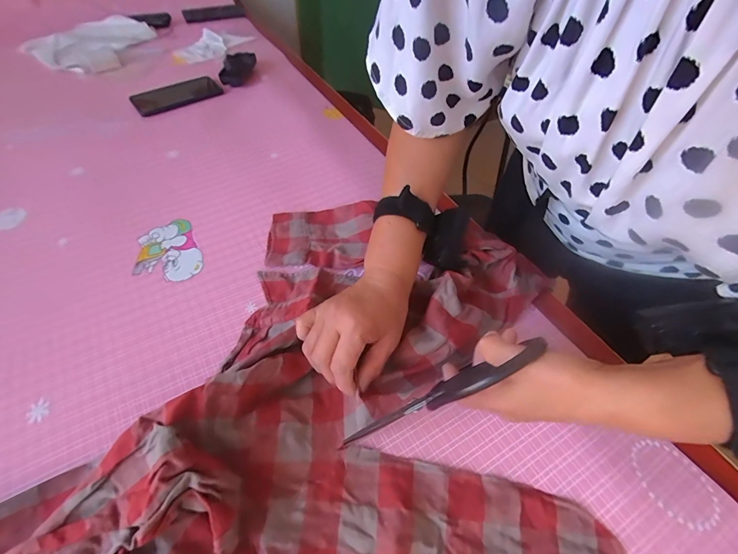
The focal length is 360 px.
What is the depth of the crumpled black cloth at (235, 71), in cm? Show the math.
Opposite edges: (219, 72), (253, 72)
True size ~ 7.3 cm
Size in the image = 253 - 219 = 34 px
Depth = focal length * true size / size in the image = 360 * 7.3 / 34 = 77.3 cm
